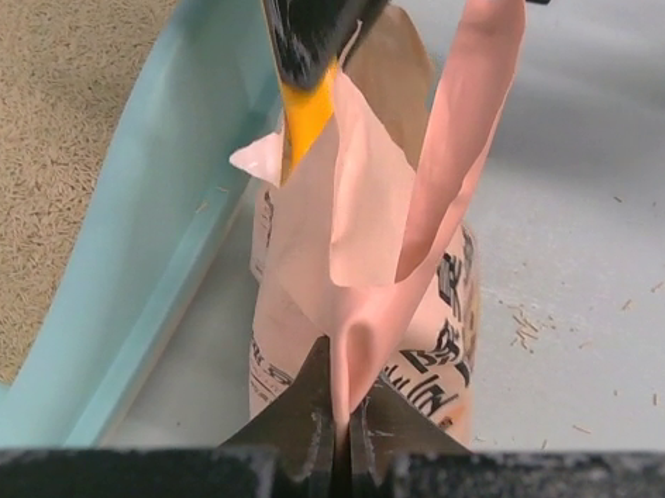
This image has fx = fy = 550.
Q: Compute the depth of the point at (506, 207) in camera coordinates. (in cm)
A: Roughly 39.8 cm from the viewpoint.
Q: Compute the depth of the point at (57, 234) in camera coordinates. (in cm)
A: Roughly 40.6 cm from the viewpoint.
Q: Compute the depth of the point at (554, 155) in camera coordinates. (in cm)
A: Roughly 40.6 cm from the viewpoint.
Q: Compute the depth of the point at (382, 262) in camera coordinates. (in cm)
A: Roughly 10.4 cm from the viewpoint.
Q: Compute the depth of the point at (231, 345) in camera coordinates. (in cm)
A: Roughly 38.5 cm from the viewpoint.
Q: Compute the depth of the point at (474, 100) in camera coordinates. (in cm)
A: Roughly 10.3 cm from the viewpoint.
